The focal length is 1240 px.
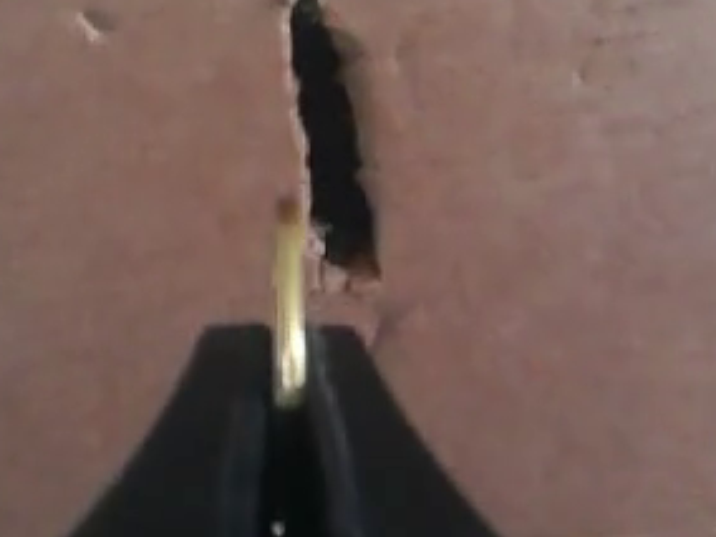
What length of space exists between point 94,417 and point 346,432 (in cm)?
9.3

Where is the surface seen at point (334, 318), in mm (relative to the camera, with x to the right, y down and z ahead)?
(-4, 7, 181)

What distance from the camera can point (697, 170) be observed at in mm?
181

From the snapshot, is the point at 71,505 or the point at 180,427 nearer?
the point at 180,427

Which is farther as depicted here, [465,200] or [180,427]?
[465,200]

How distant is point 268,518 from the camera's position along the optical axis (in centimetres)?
10.1

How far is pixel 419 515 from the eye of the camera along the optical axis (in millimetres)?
86

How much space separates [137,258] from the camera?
0.179 m

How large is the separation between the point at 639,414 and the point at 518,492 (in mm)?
21

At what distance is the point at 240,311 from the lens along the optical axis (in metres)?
0.181

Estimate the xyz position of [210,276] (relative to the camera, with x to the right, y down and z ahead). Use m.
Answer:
(-0.021, 0.001, 0.180)

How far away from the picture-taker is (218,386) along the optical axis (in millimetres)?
103

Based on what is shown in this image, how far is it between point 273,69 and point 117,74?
0.023m

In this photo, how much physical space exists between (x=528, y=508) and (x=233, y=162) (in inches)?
2.55

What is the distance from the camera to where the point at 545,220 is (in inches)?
7.12

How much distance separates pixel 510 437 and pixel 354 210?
39 mm

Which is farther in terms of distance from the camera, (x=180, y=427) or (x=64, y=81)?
(x=64, y=81)

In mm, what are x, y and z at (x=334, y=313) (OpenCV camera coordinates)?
(-4, 6, 181)

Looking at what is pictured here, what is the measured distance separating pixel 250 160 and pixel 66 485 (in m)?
0.053

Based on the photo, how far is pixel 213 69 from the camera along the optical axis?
0.175 metres

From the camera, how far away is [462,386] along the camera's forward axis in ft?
0.602
